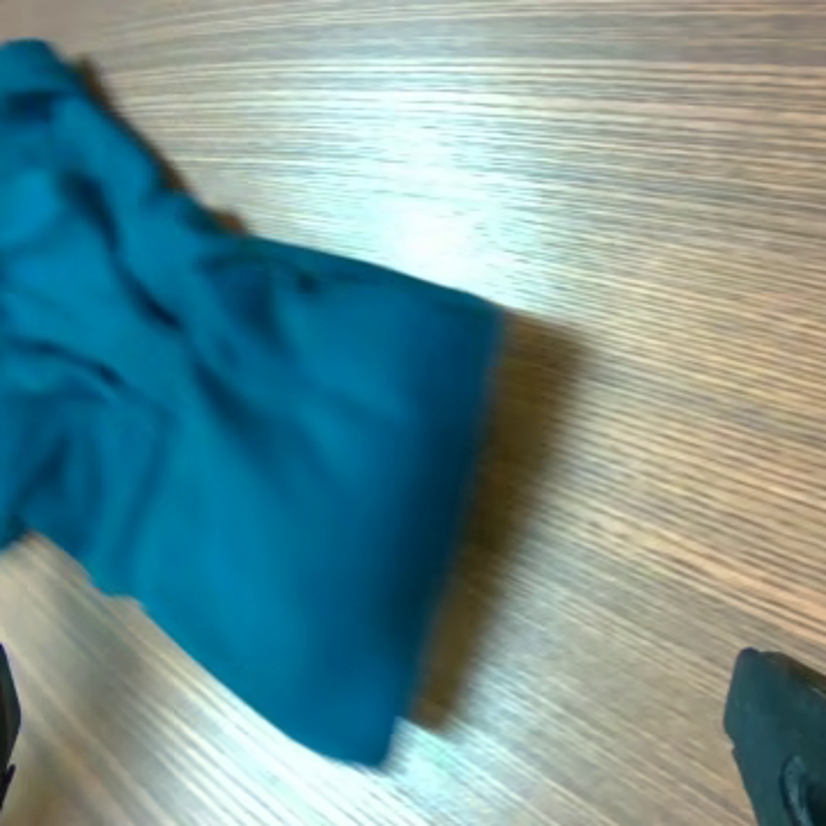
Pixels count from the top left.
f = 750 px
Input: Euclidean distance, fingertips → the blue knit fabric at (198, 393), in centimeters? Digits only.
Output: 22.6
